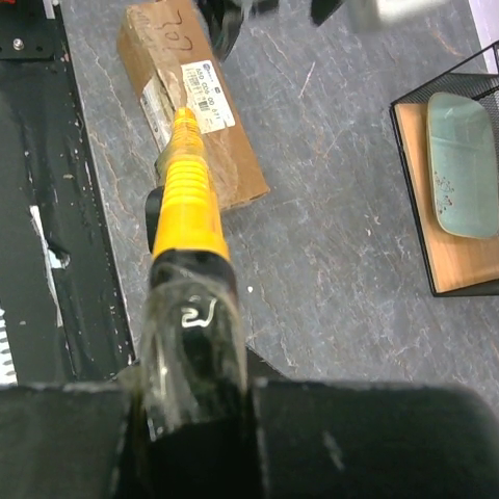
How far from the white label @ (x=206, y=99) is the pale green plate @ (x=461, y=137)? Use millimetres.
Answer: Roughly 437 mm.
What is the maximum extent of the white label @ (x=206, y=99)? Use millimetres.
Answer: I'd say 74 mm.
quick check: the white label @ (x=206, y=99) or the pale green plate @ (x=461, y=137) closer to cam?
Answer: the white label
